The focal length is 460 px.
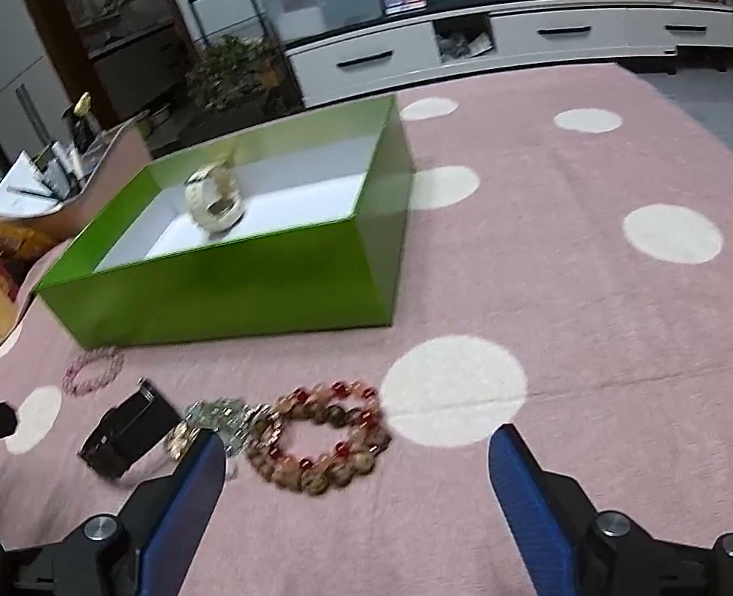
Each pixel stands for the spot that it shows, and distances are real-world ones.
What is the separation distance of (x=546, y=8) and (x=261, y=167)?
1.69 m

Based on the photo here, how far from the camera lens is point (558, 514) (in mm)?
75

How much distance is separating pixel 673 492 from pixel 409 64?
1885mm

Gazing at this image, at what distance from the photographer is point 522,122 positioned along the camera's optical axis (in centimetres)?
43.3

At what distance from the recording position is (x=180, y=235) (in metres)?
0.45

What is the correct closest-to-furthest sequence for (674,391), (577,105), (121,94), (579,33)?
(674,391) → (577,105) → (579,33) → (121,94)

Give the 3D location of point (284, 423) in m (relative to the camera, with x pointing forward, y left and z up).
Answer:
(0.232, 0.043, -0.065)

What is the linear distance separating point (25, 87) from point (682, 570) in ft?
10.64

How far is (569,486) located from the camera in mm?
83

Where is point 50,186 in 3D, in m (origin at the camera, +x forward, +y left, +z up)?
(0.534, 0.450, 0.164)

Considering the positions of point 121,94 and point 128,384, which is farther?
point 121,94

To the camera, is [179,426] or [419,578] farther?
[179,426]

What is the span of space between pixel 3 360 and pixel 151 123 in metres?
3.30

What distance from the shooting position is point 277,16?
1621 mm

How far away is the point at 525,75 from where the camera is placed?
1.770ft

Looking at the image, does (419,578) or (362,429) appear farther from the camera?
(362,429)

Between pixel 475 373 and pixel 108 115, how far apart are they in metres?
3.05

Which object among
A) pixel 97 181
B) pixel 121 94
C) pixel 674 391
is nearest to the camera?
pixel 674 391

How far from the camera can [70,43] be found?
2.05 metres

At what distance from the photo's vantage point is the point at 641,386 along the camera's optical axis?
0.19 metres

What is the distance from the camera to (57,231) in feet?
1.73

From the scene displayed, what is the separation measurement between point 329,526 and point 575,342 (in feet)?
0.49

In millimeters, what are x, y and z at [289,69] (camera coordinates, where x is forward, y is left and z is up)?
(1874, 340, 1028)
